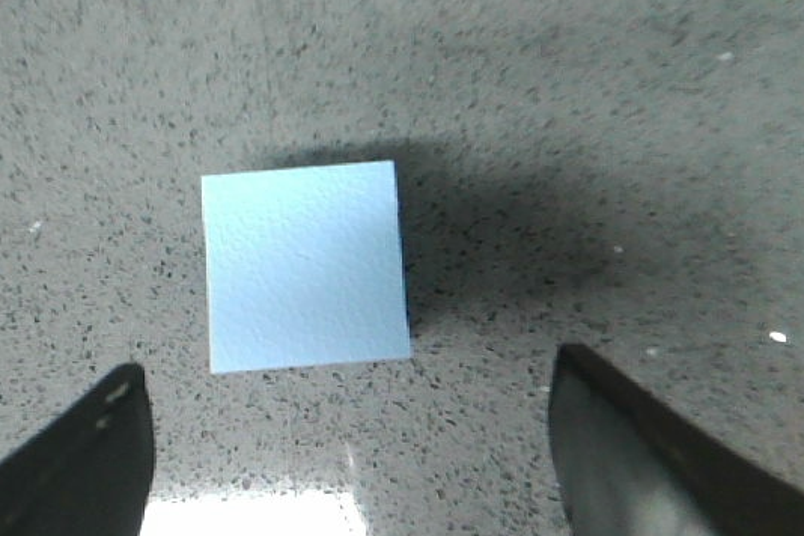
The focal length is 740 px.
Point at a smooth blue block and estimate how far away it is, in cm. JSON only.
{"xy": [304, 255], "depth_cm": 22.5}
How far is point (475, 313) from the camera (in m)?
0.279
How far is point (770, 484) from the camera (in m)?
0.076
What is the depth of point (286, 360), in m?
0.220
